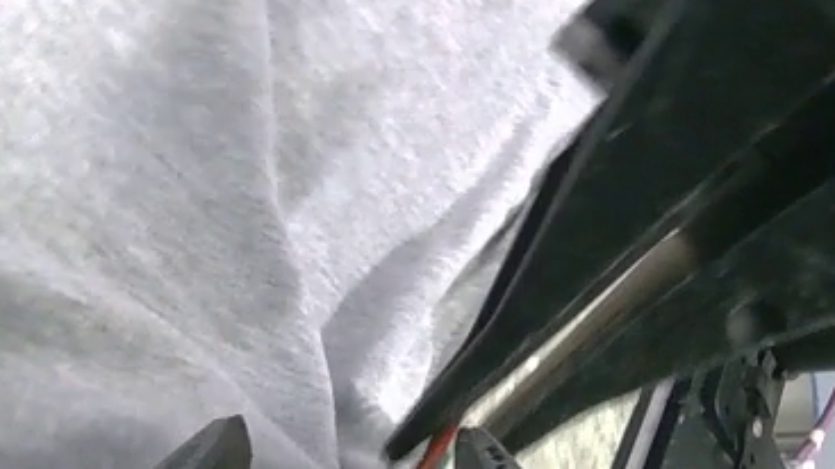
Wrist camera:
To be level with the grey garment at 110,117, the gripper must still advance 11.3 centimeters.
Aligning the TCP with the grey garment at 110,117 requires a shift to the left.
